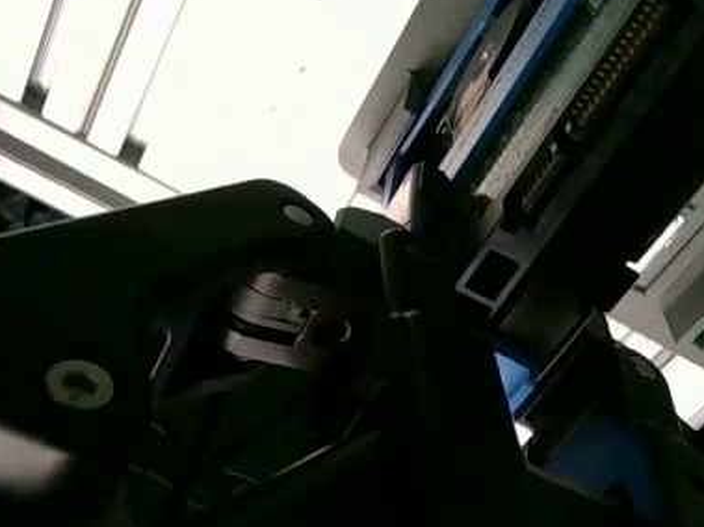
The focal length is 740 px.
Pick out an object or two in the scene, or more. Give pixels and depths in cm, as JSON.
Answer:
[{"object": "disk", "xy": [649, 58], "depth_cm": 11.1}]

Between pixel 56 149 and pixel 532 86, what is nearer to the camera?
pixel 532 86

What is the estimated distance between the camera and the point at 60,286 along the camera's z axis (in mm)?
81

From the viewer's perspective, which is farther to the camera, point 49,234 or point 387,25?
point 387,25

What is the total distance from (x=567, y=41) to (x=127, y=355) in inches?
3.84

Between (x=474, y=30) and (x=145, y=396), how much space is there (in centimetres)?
17.1

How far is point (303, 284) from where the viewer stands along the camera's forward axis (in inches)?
4.23

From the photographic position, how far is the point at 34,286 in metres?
0.079

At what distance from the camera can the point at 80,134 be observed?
0.987 ft

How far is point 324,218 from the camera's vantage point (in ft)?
0.394

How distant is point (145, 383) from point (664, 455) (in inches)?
2.62

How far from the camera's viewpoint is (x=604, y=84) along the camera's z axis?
0.379 feet

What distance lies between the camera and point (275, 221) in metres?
0.110

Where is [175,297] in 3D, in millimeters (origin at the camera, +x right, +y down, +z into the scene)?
(-21, 4, 92)

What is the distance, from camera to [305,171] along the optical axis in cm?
29.6

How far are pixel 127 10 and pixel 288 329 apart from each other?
203mm

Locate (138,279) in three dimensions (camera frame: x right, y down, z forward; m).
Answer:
(-0.024, 0.002, 0.087)

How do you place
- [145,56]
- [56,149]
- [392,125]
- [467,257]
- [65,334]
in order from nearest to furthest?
[65,334], [467,257], [392,125], [145,56], [56,149]
